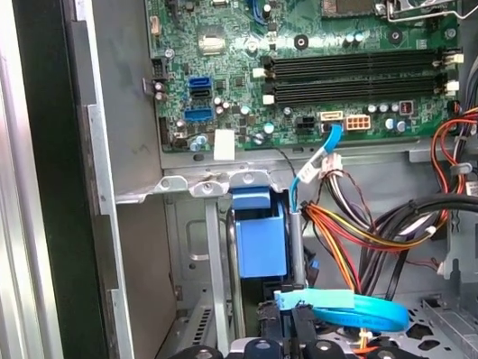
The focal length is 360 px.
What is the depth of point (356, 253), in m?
0.30
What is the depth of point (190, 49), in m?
0.29
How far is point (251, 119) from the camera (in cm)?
28.9
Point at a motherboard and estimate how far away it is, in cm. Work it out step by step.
Pixel: (274, 57)
Endpoints: (151, 61), (456, 46)
Apparent size = √((456 − 151)² + (61 − 46)²) = 305 px
Real size ≈ 24.5 cm
Distance from the camera = focal length × real size ÷ apparent size = 360 × 24.5 ÷ 305 = 28.9 cm
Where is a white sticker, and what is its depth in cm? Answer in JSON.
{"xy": [224, 144], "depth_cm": 24.3}
